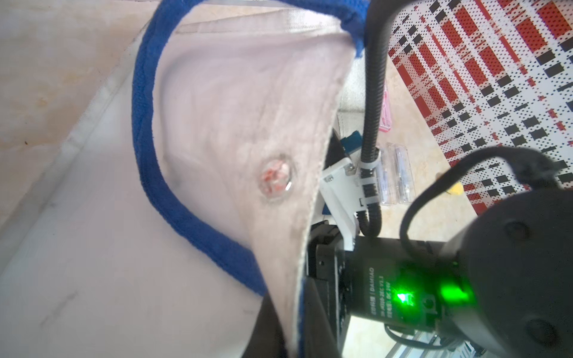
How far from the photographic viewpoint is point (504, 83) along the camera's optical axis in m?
0.50

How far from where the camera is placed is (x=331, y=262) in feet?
0.42

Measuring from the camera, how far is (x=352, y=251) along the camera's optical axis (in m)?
0.15

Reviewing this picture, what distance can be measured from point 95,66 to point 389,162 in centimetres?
57.4

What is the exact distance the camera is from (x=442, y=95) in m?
0.61

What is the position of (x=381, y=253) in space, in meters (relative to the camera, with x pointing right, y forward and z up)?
(0.068, 0.144, -0.052)

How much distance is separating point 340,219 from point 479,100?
66.0 centimetres

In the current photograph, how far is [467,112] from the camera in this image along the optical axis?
0.58m

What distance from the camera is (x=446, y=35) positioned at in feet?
1.83

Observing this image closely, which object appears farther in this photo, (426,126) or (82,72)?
(426,126)

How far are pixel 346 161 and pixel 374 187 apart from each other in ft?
0.09

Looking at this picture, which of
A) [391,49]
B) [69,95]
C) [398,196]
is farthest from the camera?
[391,49]

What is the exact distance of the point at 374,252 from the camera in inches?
5.77

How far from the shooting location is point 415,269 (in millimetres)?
130

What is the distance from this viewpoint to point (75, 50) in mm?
296

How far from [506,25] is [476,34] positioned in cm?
5.4

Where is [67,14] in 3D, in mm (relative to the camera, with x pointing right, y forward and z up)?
(-338, 307, 233)

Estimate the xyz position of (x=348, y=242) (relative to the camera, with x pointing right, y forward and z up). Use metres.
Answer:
(0.048, 0.158, -0.048)

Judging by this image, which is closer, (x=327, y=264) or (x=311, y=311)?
(x=311, y=311)

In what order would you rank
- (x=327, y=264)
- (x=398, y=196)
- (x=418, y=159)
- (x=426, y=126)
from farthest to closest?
(x=426, y=126) → (x=418, y=159) → (x=398, y=196) → (x=327, y=264)

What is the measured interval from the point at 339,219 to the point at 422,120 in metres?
0.60

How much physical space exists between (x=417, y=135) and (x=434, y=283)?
0.55 metres

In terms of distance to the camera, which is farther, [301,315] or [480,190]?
[480,190]
